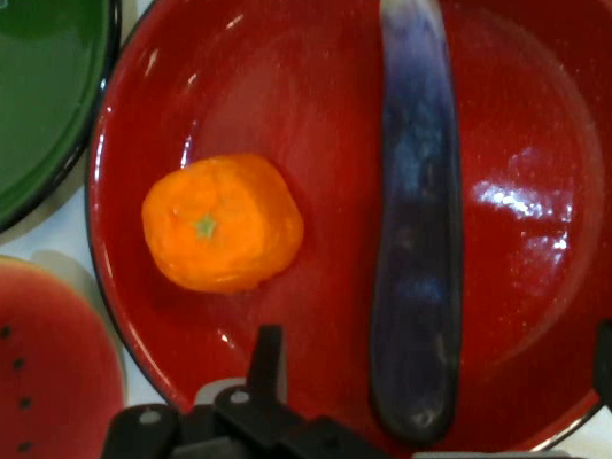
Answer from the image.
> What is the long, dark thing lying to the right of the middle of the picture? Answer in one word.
Eggplant
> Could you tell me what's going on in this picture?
A shiny red plate holds an orange fruit and a long dark purple eggplant. Part of a green plate shows at the upper left, and a red item with seed-like black dots, resembling watermelon, is at the lower left. Dark gripper parts reach in from the bottom and right edges.
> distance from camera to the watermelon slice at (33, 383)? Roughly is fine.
30 cm
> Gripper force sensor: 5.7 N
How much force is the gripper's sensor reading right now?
The gripper's force sensor is reading 5.7 N.
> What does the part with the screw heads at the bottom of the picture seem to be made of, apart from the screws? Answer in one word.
Plastic
